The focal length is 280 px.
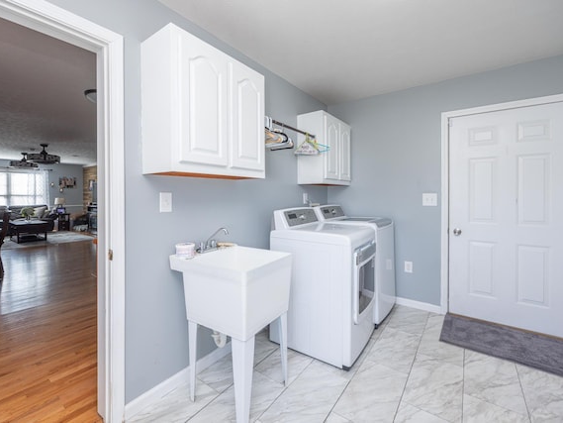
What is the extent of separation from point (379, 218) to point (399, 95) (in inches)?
52.9

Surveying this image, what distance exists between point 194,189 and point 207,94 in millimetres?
650

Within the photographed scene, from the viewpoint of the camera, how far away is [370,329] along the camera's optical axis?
7.50 feet

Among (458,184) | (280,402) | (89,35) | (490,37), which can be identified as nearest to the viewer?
(89,35)

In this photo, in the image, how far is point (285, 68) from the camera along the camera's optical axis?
2.50 metres

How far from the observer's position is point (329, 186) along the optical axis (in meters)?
3.44

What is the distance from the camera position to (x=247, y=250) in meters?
1.88

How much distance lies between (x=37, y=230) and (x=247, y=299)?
826 cm

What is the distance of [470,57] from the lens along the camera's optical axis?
7.57ft

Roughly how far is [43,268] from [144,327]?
431 centimetres

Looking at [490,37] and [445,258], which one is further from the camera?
[445,258]

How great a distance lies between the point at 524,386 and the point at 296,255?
5.40ft

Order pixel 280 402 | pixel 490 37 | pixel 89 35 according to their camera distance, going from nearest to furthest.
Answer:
pixel 89 35 → pixel 280 402 → pixel 490 37

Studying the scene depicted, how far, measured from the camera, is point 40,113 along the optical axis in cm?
378

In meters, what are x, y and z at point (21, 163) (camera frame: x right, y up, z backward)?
(-6.47, 1.18, -6.80)

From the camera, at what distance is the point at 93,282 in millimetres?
3876

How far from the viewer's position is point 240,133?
1.72 meters

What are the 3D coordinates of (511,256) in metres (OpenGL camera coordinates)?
(2.07, -0.40, -2.49)

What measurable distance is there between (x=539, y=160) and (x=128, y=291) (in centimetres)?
327

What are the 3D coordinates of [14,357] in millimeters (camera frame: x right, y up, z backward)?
(-2020, -1100, -2069)

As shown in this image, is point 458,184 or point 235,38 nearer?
point 235,38

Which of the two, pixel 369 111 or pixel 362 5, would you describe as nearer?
pixel 362 5

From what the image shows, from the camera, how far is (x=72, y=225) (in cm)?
948
